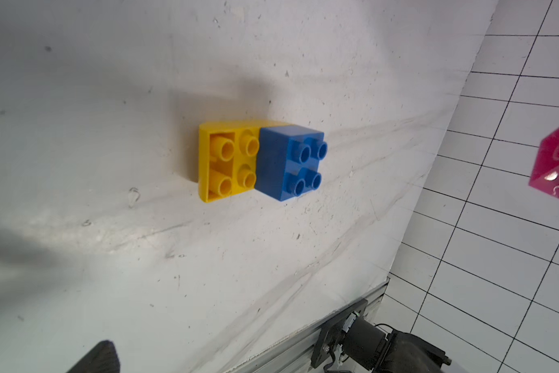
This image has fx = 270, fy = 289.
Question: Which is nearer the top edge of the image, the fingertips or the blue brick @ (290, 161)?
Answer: The blue brick @ (290, 161).

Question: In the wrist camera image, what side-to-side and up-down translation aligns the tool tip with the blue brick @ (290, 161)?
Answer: Right 1.6 cm and up 4.3 cm.

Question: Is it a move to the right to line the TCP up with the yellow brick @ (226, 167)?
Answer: No.

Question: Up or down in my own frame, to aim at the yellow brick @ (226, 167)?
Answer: Up.

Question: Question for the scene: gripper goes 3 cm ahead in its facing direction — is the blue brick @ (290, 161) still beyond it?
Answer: Yes.

